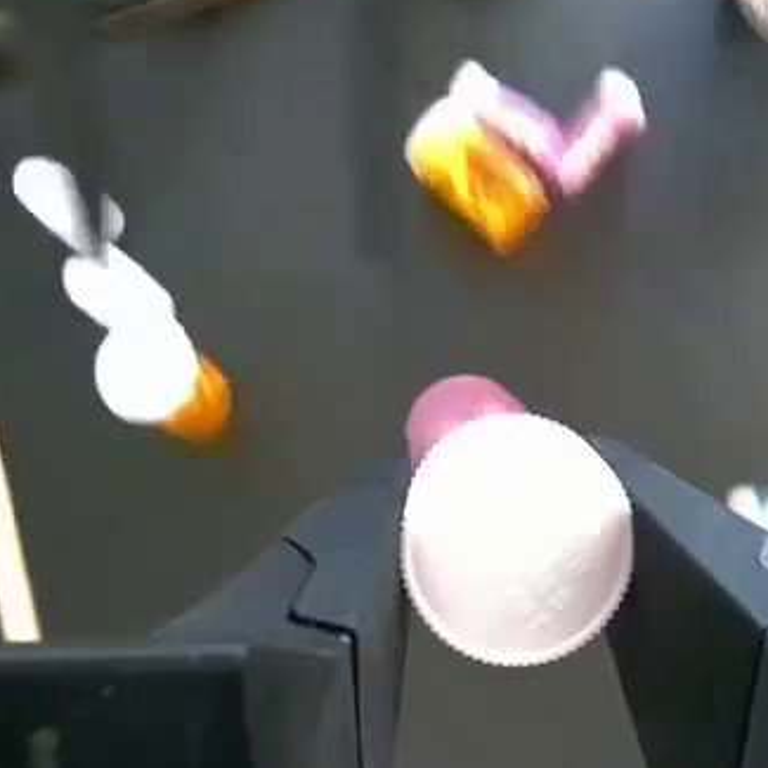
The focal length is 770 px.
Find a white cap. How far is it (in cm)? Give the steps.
Position in the image: (521, 509)
Opposite edges: (517, 414), (517, 665)
Apparent span = 665 - 414 = 251 px
True span ≈ 3.0 cm
Depth = focal length × true span / apparent span = 770 × 3.0 / 251 = 9.2 cm
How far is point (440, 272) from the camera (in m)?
0.436
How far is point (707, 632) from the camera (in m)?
0.067
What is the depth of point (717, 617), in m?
0.065
